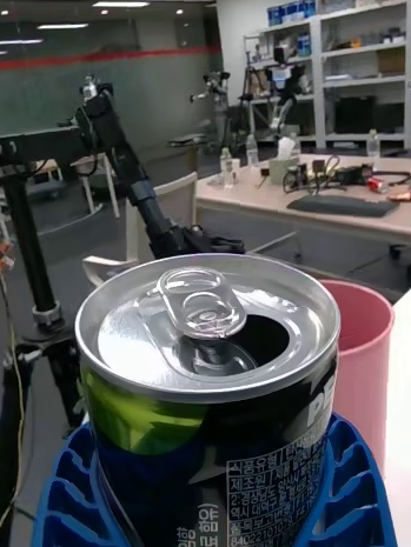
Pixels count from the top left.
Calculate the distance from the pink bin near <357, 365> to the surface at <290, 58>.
From the pink bin near <357, 365> to the surface at <290, 58> it is 300.0 in.

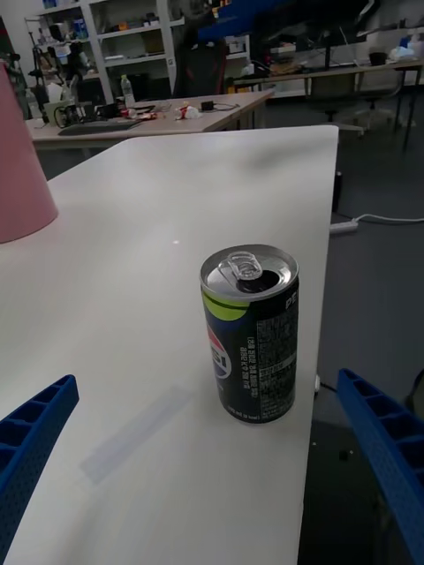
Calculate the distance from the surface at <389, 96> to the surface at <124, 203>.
From the surface at <389, 96> to the surface at <124, 203> it is 156.0 in.

